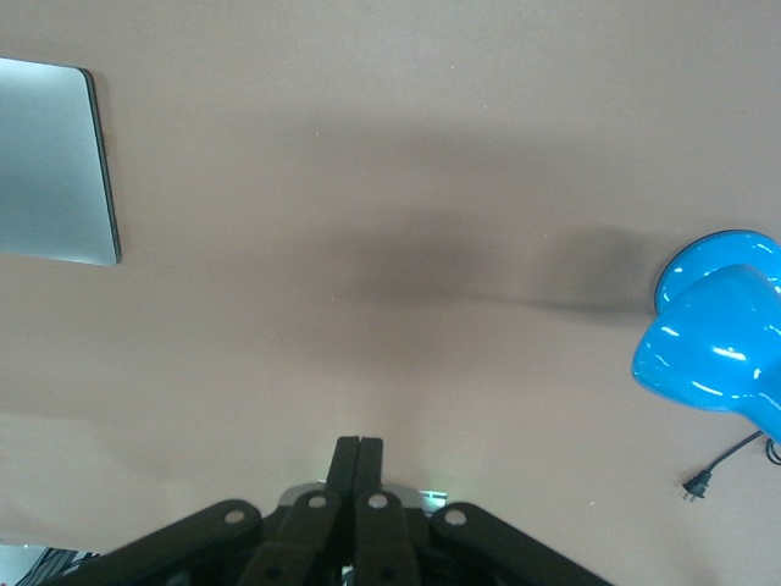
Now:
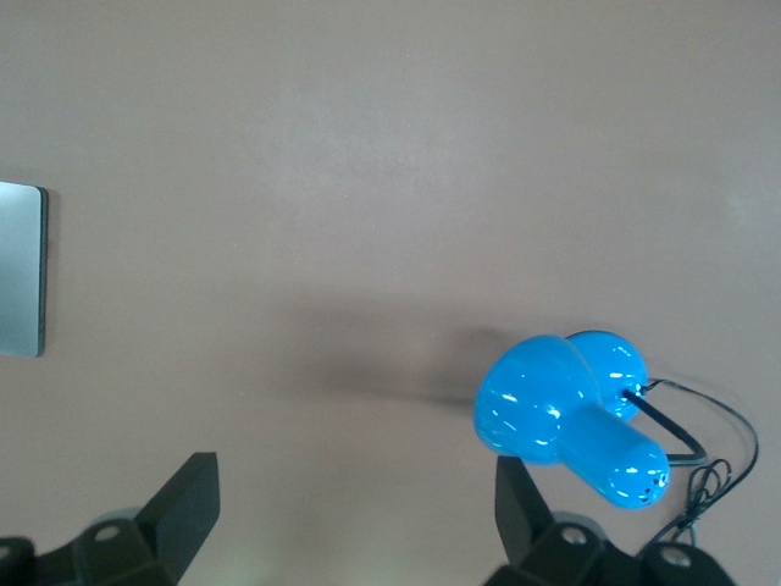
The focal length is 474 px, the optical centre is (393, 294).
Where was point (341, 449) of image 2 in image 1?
[437, 352]
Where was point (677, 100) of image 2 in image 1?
out of view
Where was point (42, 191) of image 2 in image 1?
[84, 73]
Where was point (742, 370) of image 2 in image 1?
out of view
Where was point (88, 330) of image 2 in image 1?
[163, 234]
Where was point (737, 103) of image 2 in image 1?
out of view
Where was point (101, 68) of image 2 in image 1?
out of view
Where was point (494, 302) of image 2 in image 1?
[623, 197]
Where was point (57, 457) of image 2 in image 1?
[153, 358]
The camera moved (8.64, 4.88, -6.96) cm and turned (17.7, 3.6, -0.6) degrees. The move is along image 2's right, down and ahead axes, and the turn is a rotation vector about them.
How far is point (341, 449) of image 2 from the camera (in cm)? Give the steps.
Same point in image 1: (437, 352)
Lens distortion: small
Corrected for the turn = (437, 352) rotated by (-17.7, -3.6, 0.6) degrees = (408, 512)
Disparity in x = 408 - 341 = 67 px
Pixels from centre = 408 - 393 = 15 px
Depth = (focal length × move right - pixels from centre × move ahead) / disparity = (474 × 8.64 - 15 × (-6.96)) / 67 = (4095.36 - (-104.4)) / 67 = 4199.76 / 67 = 62.7 cm
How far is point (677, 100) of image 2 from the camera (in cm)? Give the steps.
Same point in image 1: out of view, so can't triangulate
Estimated depth ≈ 55.4 cm
